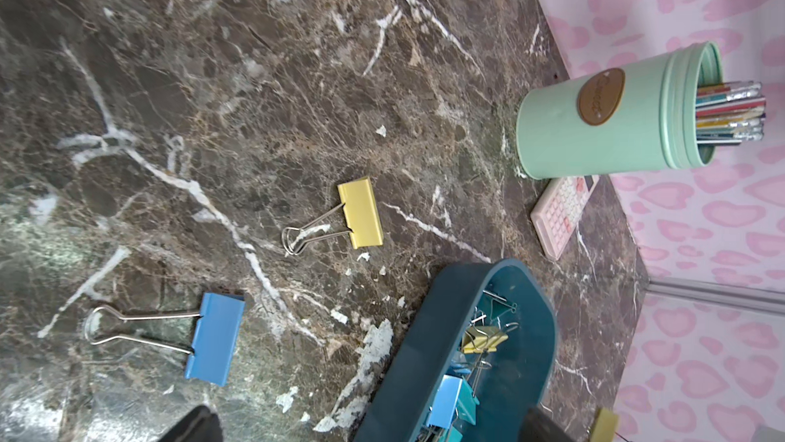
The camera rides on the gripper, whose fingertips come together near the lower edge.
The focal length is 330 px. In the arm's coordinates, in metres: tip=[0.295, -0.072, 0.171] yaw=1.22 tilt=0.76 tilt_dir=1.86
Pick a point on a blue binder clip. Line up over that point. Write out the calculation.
Blue binder clip: at (220, 312)
Going straight down, the gripper lands at: (227, 314)
Offset right in the image: about -0.003 m
Offset up in the image: about 0.002 m
Image right, in the arm's axes = (cos(yaw), sin(yaw)) = (cos(1.22), sin(1.22)) = (0.344, 0.939)
Image up, in the arm's axes = (-sin(yaw), cos(yaw)) = (-0.939, 0.344)
Move = offset right * image right + offset up * image up = -0.003 * (0.344, 0.939) + 0.002 * (-0.939, 0.344) = (-0.003, -0.002) m
Target = tip + move = (0.295, -0.072) + (-0.003, -0.002) = (0.292, -0.074) m
Distance to move = sqrt((-0.003)^2 + (-0.002)^2) = 0.004 m
Lined up already (within 0.02 m)? 0.004 < 0.02, so yes
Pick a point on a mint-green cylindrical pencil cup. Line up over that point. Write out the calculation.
Mint-green cylindrical pencil cup: at (618, 127)
Going straight down, the gripper lands at: (227, 314)
Offset right in the image: about 0.333 m
Offset up in the image: about 0.139 m
Image right, in the arm's axes = (cos(yaw), sin(yaw)) = (cos(1.22), sin(1.22)) = (0.344, 0.939)
Image up, in the arm's axes = (-sin(yaw), cos(yaw)) = (-0.939, 0.344)
Move = offset right * image right + offset up * image up = 0.333 * (0.344, 0.939) + 0.139 * (-0.939, 0.344) = (-0.016, 0.361) m
Target = tip + move = (0.295, -0.072) + (-0.016, 0.361) = (0.279, 0.289) m
Distance to move = sqrt((-0.016)^2 + 0.361^2) = 0.361 m
Lined up already (within 0.02 m)? 0.361 >= 0.02, so no
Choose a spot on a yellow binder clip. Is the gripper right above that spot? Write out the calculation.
Yellow binder clip: at (358, 201)
Going straight down, the gripper lands at: (227, 314)
Offset right in the image: about 0.097 m
Offset up in the image: about 0.070 m
Image right, in the arm's axes = (cos(yaw), sin(yaw)) = (cos(1.22), sin(1.22)) = (0.344, 0.939)
Image up, in the arm's axes = (-sin(yaw), cos(yaw)) = (-0.939, 0.344)
Move = offset right * image right + offset up * image up = 0.097 * (0.344, 0.939) + 0.070 * (-0.939, 0.344) = (-0.032, 0.115) m
Target = tip + move = (0.295, -0.072) + (-0.032, 0.115) = (0.263, 0.043) m
Distance to move = sqrt((-0.032)^2 + 0.115^2) = 0.119 m
Lined up (within 0.02 m)? 0.119 >= 0.02, so no
